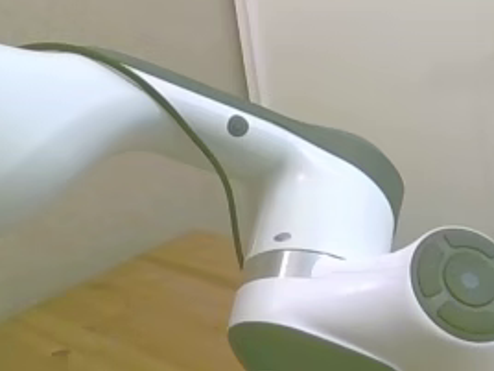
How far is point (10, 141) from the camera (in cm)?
34.9
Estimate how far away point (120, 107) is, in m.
0.407
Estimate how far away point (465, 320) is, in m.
0.386
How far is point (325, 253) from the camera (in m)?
0.438
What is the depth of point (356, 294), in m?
0.410
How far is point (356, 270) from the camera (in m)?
0.418
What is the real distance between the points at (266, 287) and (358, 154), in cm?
11.3
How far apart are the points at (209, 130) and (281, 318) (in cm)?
12.5
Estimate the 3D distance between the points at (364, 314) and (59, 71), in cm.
21.4
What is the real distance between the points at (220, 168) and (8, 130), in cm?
16.6
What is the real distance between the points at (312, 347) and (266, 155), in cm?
13.0
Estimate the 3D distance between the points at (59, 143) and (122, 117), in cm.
4.8
